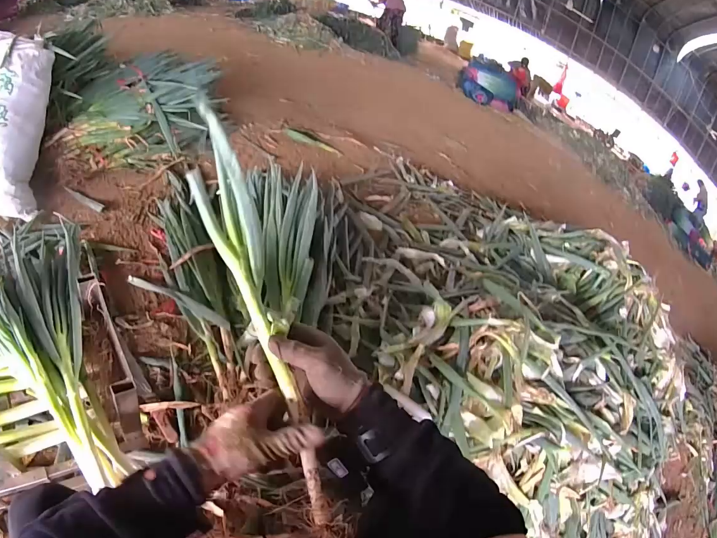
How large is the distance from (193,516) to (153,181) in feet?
4.701

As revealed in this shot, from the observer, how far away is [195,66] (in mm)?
1692

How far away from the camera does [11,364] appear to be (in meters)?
0.496

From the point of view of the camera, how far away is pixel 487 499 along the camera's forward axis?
34.5 cm

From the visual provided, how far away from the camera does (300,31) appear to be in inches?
166.94

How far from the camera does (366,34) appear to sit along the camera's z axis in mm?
4460

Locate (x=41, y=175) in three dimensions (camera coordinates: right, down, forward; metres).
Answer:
(-1.237, -0.419, 1.149)

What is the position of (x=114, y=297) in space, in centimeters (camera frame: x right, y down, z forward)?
(-70.2, 7.7, 96.8)

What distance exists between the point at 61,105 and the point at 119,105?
27.7 cm

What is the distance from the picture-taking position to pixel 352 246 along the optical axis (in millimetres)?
1455

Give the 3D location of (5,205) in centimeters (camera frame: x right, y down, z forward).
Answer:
(-124.5, -27.2, 96.4)

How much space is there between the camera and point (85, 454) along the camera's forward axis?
439 millimetres

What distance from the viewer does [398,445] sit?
0.387m

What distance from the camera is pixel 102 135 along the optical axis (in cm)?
136.8
